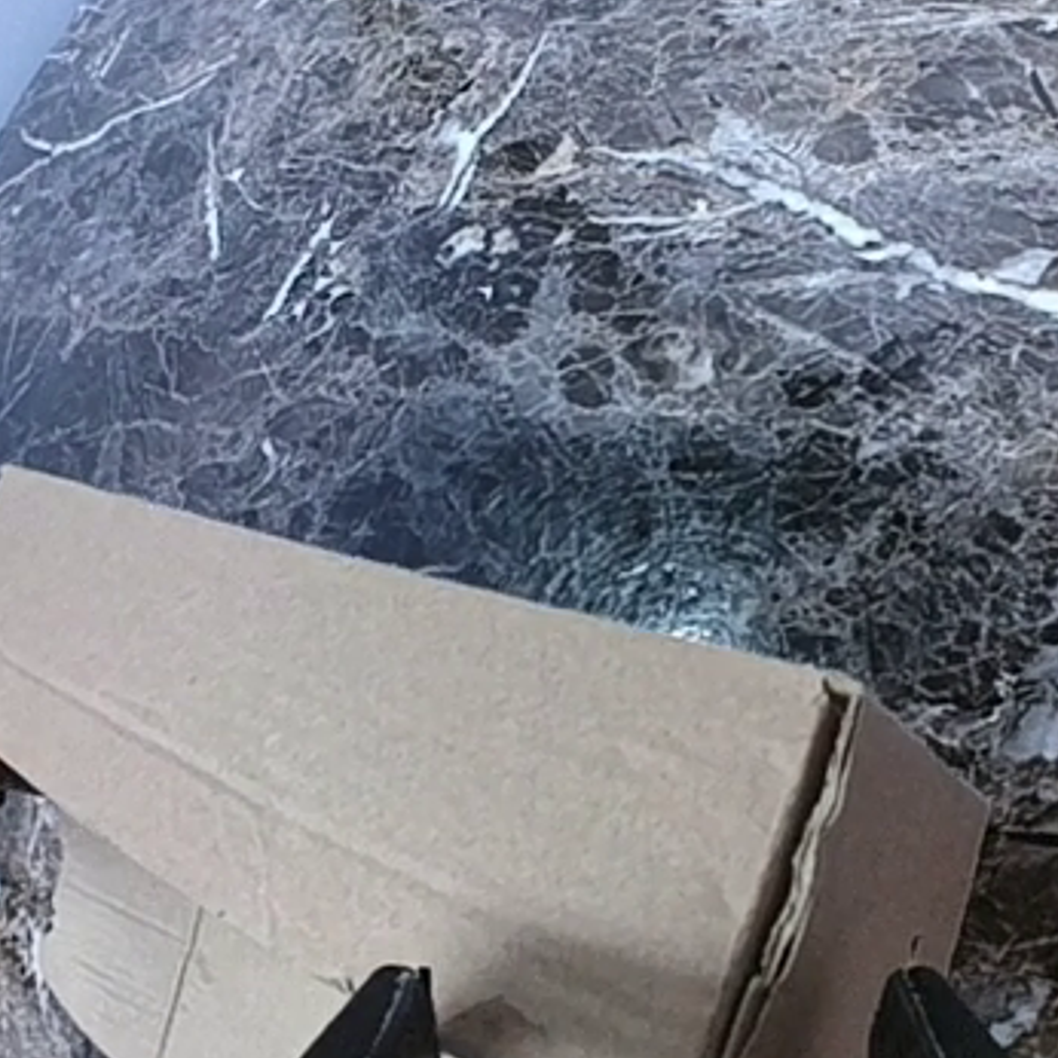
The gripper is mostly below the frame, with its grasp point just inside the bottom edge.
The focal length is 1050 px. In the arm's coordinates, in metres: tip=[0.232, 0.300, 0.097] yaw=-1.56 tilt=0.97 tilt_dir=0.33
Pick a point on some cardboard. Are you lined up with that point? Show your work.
Cardboard: at (658, 854)
Where the gripper would land, going straight down: (656, 1021)
Gap right in the image ≈ 0.002 m
Gap up in the image ≈ 0.017 m
Image right, in the arm's axes = (cos(yaw), sin(yaw)) = (cos(-1.56), sin(-1.56)) = (0.011, -1.000)
Image up, in the arm's axes = (-sin(yaw), cos(yaw)) = (1.000, 0.011)
Move = gap right × image right + gap up × image up = 0.002 × (0.011, -1.000) + 0.017 × (1.000, 0.011) = (0.017, -0.002) m
Target = tip + move = (0.232, 0.300) + (0.017, -0.002) = (0.249, 0.298) m
Length of the move = √(0.017² + (-0.002)²) = 0.017 m
Lined up (within 0.02 m)? 0.017 < 0.02, so yes
